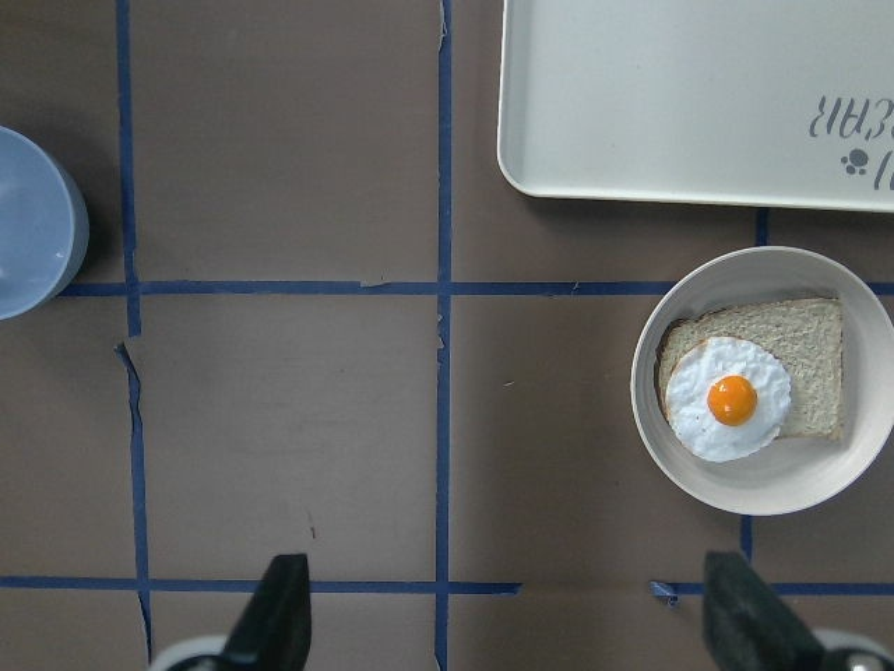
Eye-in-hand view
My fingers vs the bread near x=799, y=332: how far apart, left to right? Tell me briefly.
0.25 m right to line up with the bread near x=799, y=332.
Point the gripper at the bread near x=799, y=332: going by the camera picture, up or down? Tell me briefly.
Should be up.
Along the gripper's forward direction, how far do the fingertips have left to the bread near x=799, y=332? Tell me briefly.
Around 0.32 m forward.
